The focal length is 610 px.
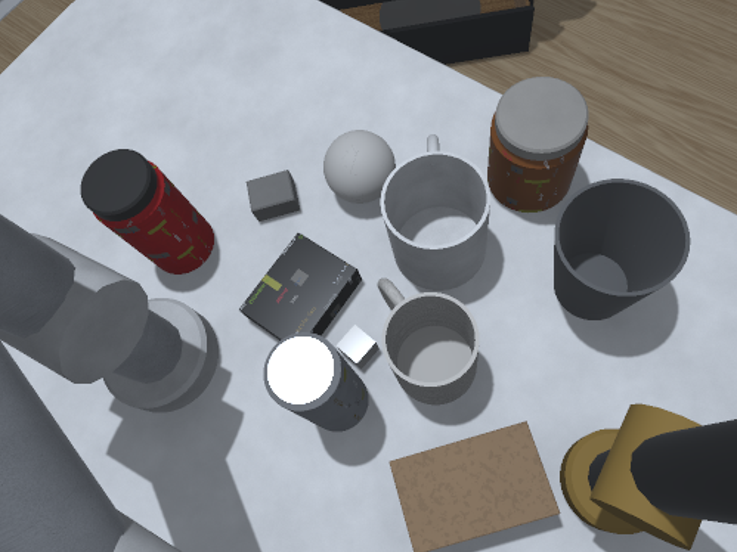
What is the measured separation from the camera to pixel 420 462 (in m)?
0.453

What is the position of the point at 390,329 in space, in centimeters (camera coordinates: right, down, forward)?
(1.7, 4.1, 46.4)

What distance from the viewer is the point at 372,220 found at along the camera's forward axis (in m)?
0.578

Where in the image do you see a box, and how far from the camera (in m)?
(473, 487), 0.441 m

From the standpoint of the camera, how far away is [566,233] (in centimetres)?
48.1

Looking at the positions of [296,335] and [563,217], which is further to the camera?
[563,217]

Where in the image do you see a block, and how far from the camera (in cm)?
(272,195), 57.5 cm

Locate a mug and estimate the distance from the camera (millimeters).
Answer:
(437,216), 566 millimeters

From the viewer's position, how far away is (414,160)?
486 mm

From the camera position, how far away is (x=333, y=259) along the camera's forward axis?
0.540m

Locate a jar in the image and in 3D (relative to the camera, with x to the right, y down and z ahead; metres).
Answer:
[536, 143], at (0.128, -0.101, 0.464)

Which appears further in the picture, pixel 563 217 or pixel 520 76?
pixel 520 76

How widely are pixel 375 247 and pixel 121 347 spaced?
24.4 cm

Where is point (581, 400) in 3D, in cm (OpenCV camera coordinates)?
(17.3, 10.2, 49.4)

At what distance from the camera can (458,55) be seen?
1510 mm

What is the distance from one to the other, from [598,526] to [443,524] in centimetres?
11.0

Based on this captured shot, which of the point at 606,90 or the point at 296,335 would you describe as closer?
the point at 296,335

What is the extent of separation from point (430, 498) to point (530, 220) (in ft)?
0.859

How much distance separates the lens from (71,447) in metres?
0.289

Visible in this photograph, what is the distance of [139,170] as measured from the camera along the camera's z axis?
476 millimetres

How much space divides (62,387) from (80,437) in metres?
0.053
